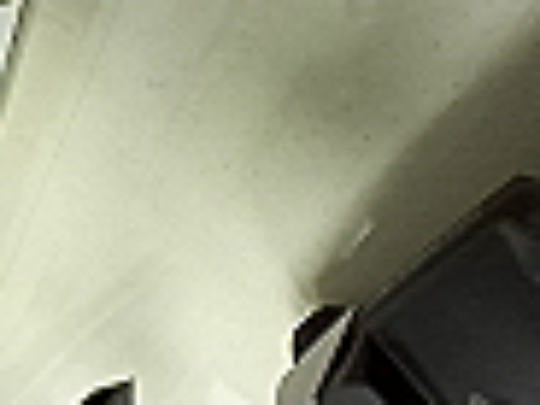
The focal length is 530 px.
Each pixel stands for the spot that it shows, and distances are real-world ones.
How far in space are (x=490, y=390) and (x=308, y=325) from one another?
0.311 m

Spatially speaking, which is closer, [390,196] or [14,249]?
[390,196]

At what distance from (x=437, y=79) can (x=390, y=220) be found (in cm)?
20.4

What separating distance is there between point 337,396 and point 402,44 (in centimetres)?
40.8

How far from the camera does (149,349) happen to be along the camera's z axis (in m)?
1.125

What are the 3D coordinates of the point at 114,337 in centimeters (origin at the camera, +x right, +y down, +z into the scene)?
(-34.4, 29.9, 116.2)

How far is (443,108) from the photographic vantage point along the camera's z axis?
657mm

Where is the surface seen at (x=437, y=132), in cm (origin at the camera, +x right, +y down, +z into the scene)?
(20.4, -8.8, 67.1)

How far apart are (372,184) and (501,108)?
187mm

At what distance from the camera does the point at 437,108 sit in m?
0.659

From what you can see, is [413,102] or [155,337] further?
[155,337]

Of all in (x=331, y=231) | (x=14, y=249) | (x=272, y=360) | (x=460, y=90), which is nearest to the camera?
(x=460, y=90)

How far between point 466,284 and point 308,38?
14.58 inches

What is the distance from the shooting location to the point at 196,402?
113.2 cm

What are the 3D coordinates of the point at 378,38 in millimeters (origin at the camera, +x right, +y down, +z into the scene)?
(132, -202, 653)

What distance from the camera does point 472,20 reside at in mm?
603

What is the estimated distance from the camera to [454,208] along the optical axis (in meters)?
0.702

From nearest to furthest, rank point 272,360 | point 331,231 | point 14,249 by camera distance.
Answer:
point 331,231 < point 272,360 < point 14,249

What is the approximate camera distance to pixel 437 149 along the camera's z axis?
0.680m

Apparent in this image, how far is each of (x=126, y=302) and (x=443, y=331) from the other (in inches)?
29.03

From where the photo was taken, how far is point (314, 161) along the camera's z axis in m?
0.761

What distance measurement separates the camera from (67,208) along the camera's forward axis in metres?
1.031

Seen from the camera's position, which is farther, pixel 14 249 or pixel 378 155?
pixel 14 249
